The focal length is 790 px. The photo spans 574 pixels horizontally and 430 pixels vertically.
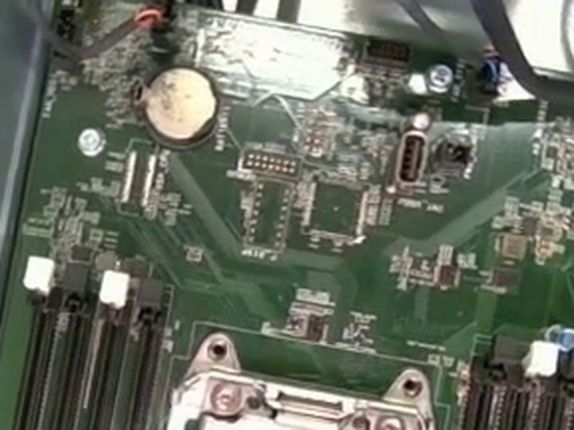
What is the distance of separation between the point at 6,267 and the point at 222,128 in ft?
0.240

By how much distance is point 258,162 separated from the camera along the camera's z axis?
0.229 m

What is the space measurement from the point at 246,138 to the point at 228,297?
4.6cm

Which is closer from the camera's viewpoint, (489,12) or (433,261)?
(489,12)

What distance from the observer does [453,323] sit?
0.226m

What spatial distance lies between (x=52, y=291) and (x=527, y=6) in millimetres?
165

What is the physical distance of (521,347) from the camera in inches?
8.25

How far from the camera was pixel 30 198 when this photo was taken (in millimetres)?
225

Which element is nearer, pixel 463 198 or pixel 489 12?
pixel 489 12

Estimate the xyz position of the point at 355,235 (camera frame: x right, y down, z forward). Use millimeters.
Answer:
(19, 6, 228)

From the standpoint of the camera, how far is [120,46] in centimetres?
23.1

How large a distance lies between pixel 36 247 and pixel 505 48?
0.135 m

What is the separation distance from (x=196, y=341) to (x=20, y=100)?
3.25 inches

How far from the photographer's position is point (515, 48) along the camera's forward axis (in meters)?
0.202

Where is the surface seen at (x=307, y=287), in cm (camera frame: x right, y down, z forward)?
(0.6, 2.1, 22.5)

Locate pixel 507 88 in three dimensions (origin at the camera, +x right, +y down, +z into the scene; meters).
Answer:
(0.062, -0.035, 0.234)

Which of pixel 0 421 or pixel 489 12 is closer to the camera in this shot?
pixel 489 12

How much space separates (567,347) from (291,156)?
9.2 centimetres

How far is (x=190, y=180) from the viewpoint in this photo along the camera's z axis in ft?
0.745

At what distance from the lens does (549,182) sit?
23.2 centimetres

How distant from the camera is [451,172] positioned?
0.758ft
